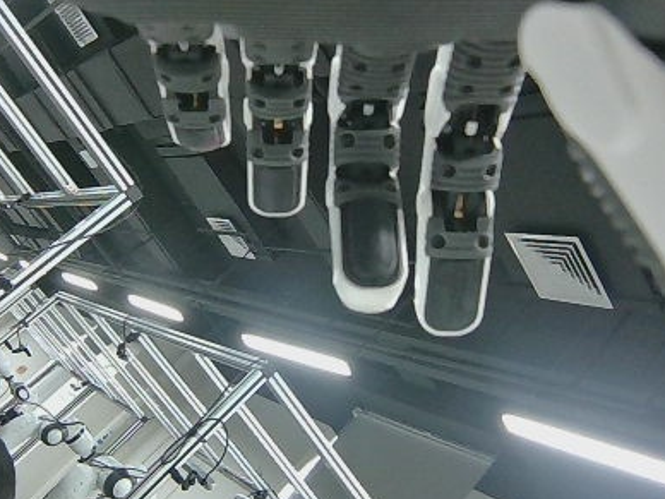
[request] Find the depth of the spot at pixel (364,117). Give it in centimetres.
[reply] About 19.8 cm
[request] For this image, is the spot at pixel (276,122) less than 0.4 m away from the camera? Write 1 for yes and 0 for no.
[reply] 1
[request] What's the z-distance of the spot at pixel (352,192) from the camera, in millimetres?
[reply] About 211 mm
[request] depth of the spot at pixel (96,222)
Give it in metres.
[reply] About 2.021 m
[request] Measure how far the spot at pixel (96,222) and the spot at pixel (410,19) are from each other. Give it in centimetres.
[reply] About 201.5 cm
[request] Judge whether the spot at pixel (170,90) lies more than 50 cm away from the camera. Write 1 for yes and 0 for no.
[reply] 0
